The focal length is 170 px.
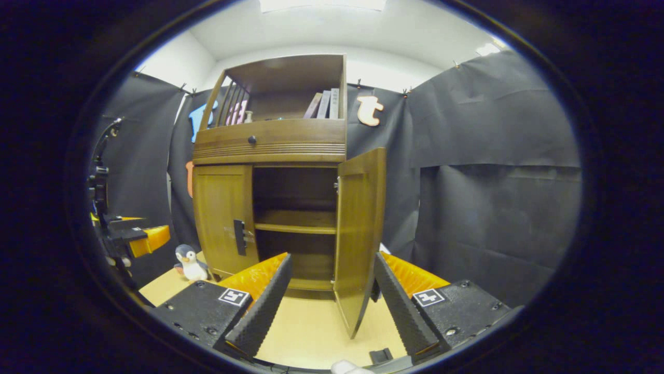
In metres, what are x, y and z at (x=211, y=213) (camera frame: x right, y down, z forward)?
(-0.432, 0.089, 0.468)

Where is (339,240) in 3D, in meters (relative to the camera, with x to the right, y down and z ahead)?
(0.017, 0.163, 0.460)

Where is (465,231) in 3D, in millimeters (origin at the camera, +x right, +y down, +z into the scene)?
(630, 220, 580)

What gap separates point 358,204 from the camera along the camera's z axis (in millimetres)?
287

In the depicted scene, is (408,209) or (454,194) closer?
(454,194)

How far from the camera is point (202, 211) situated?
1.525ft

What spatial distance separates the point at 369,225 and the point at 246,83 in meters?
0.978

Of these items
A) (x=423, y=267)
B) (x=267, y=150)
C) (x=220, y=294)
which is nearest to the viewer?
(x=220, y=294)

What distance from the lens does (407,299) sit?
0.068 metres

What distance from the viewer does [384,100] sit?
1033 millimetres

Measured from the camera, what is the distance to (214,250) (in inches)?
19.10

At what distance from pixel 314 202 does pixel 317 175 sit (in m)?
0.156

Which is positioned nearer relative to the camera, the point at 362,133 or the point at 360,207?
the point at 360,207

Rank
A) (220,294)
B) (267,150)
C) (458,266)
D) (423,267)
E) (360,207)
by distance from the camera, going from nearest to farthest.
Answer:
(220,294) < (360,207) < (267,150) < (458,266) < (423,267)

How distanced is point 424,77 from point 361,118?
0.954m

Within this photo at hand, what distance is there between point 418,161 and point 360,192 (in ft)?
2.962

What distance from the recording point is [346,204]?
37.3 centimetres

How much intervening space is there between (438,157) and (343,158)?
0.675m

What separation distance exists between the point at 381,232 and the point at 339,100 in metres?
0.662

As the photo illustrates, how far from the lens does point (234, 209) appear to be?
47.1 cm

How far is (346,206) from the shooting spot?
37.3cm

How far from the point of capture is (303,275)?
0.601m

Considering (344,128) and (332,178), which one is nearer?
(344,128)
